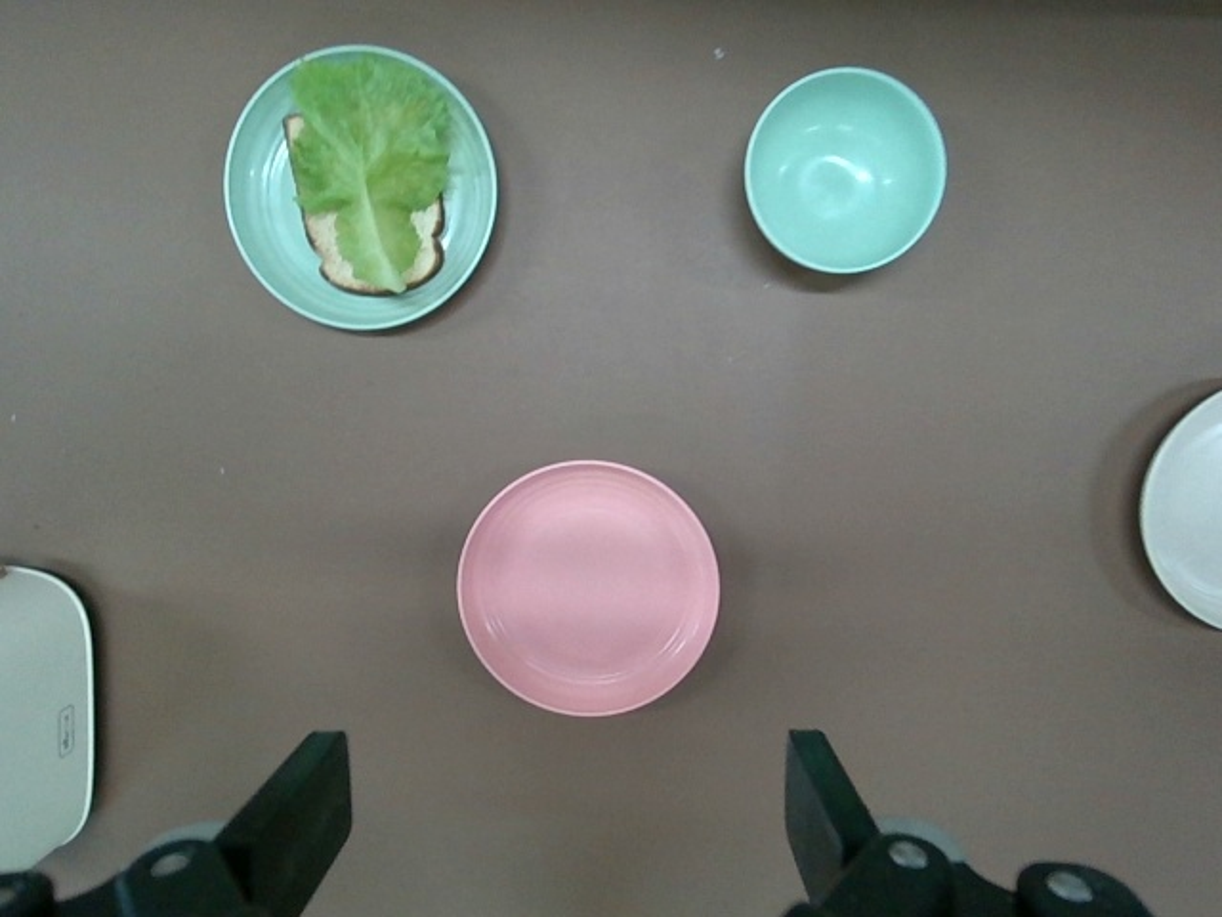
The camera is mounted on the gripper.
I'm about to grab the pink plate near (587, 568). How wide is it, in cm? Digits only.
19.8

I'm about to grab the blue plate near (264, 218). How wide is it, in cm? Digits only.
19.9

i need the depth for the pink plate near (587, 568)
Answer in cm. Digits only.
57.8

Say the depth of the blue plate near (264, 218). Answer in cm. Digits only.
54.6

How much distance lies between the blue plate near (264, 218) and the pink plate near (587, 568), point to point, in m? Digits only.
0.357

